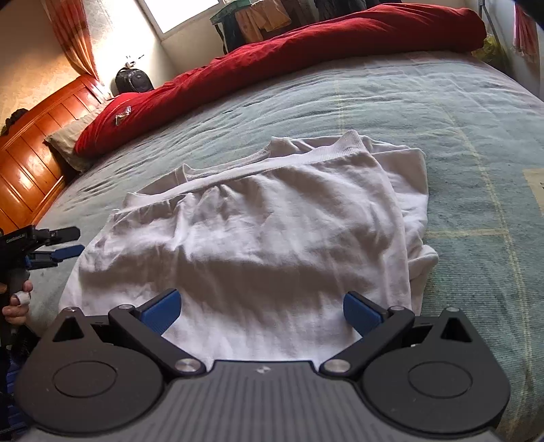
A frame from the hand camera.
Prompt: Please report how much more distance separates the camera from the point at (x=424, y=123) than from the point at (x=354, y=313).
A) 9.0 cm
B) 13.6 cm
C) 20.5 cm
D) 5.9 cm
Response: B

Prompt: i need the depth for the point at (x=292, y=64)
A) 60.8 cm
B) 105.2 cm
Response: A

Prompt: How far into the scene is the point at (x=75, y=299), counting from the camera?
A) 9.1 cm
B) 47.1 cm
C) 27.2 cm
D) 15.7 cm
Response: C

Prompt: How far does the point at (x=432, y=124) lie from the point of view of this shot?
A) 24.5 cm
B) 11.9 cm
C) 5.8 cm
Response: A

Prompt: What depth would a depth sensor at the camera report for the point at (x=86, y=255)?
A) 189.2 cm
B) 56.9 cm
C) 103.8 cm
D) 31.2 cm
Response: D

Prompt: I'm checking: the point at (x=107, y=51) further than 60 cm from the camera?
A) No
B) Yes
Response: B

